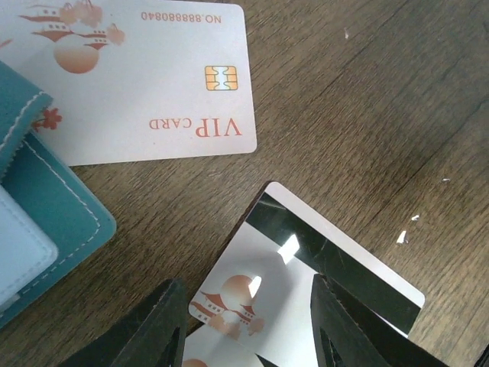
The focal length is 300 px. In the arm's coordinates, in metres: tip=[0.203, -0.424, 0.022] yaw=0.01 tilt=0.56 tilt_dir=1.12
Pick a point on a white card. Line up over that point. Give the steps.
White card: pixel (147, 79)
Going straight down, the gripper lands at: (240, 286)
Error right in the picture ≈ -0.032 m
Error up in the picture ≈ 0.070 m
Picture right, in the arm's axes = (cos(yaw), sin(yaw)) = (cos(0.01), sin(0.01)) = (1.000, 0.010)
Picture up, in the arm's axes = (-sin(yaw), cos(yaw)) = (-0.010, 1.000)
Move = error right × picture right + error up × picture up = -0.032 × (1.000, 0.010) + 0.070 × (-0.010, 1.000) = (-0.033, 0.070) m
Target = tip + move = (0.203, -0.424) + (-0.033, 0.070) = (0.170, -0.354) m
Distance to move = √((-0.033)² + 0.070²) = 0.077 m
Lined up before the move (within 0.02 m)? 0.077 ≥ 0.02, so no
